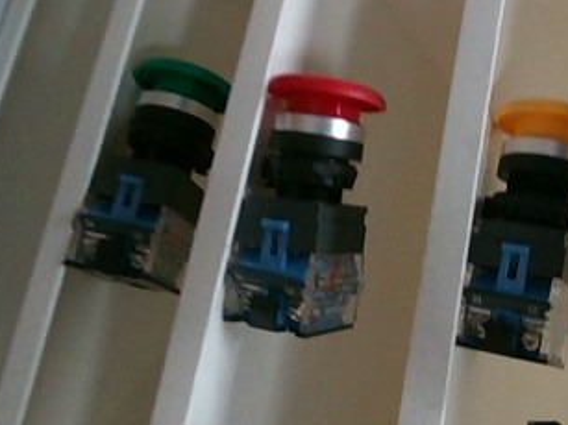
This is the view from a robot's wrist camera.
Please determine how far apart the red button at (306,215) and the green button at (158,183) are. Give it in centimetres. No need to be exact. Return JSON. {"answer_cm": 6}
Please determine how far apart the orange button at (530,231) and point (507,137) are. Give it in centimetres. No need to be exact. Return JSON. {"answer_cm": 3}
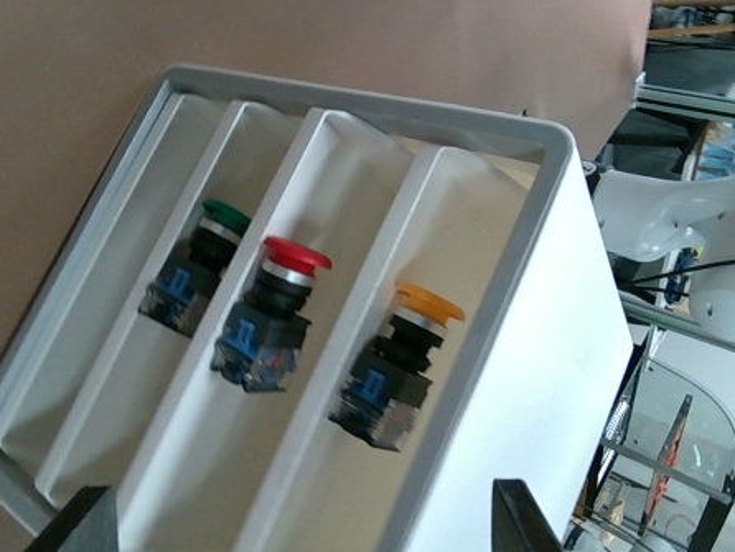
Please determine how far apart point (68,17) and the red-capped at (267,313) are. Give it in centimetres. No need to be exact. Return JSON. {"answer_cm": 21}
Please determine how far apart point (460,521) and the orange-capped button at (397,355) are. Give it in centimetres. No need to be exact. Return JSON. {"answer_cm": 8}
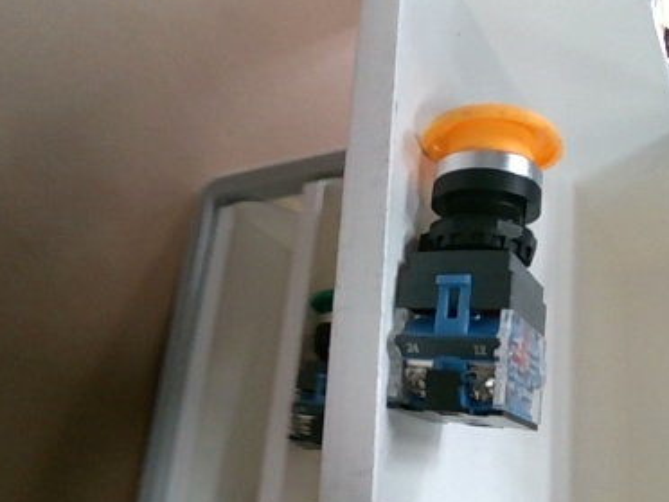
Please determine how far apart point (642,465) and the button at (475,281) are. Give it in centimetres. No need to be exact. Return JSON. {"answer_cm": 17}
Please determine how far apart point (529,134) and point (337,295) are. Give it in centimetres. No need to be exact. Return JSON. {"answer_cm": 7}
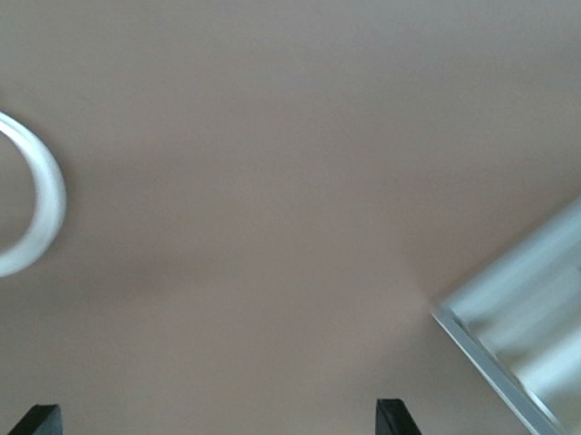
Please determine how far apart point (179,121) and point (458,184) are. Give it in centimetres. No need to be exact. Return JSON. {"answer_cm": 28}
Please determine how far apart point (73,334) and point (420,103) are. Give it in centimetres. No need to be exact. Return JSON. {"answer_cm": 42}
